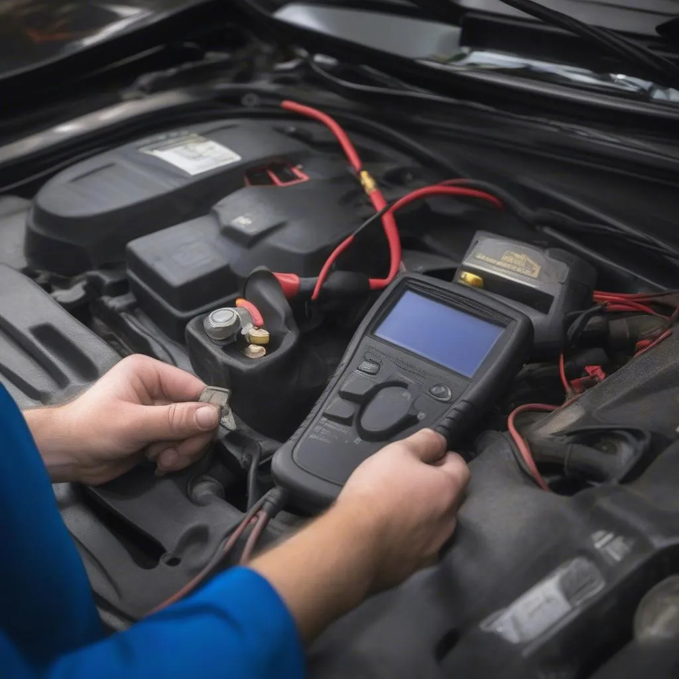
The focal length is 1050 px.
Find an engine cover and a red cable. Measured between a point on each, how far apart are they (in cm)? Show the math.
Engine cover: pixel (146, 189), depth ≈ 121.3 cm
Red cable: pixel (374, 199), depth ≈ 120.4 cm
Difference in the image plane ≈ 26.3 cm
Depth difference = 121.3 - 120.4 = 0.9 cm
Distance = √(difference in the image plane² + depth difference²) = √(26.3² + 0.9²) = 26.3 cm
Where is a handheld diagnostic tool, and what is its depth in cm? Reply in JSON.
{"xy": [405, 380], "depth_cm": 97.9}
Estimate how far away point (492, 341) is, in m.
0.988
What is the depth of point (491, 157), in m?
1.259
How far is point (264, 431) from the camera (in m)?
1.043
